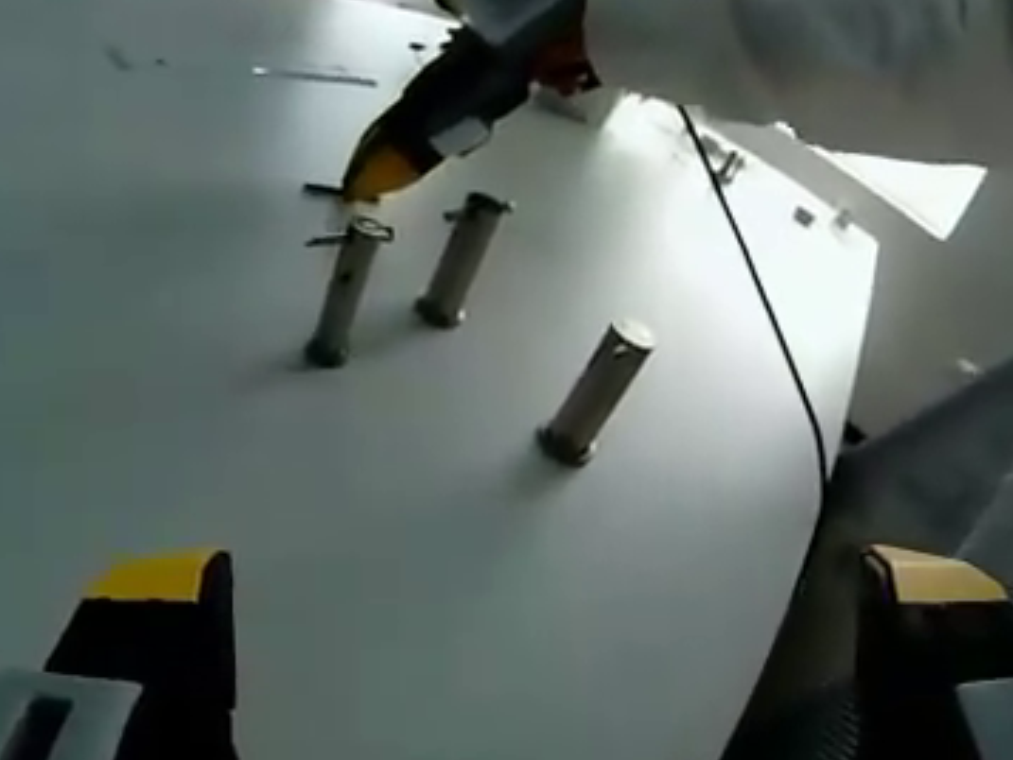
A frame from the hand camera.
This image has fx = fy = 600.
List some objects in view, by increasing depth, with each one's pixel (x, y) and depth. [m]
metal cylinder: [364, 236], 0.210 m
metal cylinder: [571, 438], 0.250 m
metal cylinder: [475, 222], 0.271 m

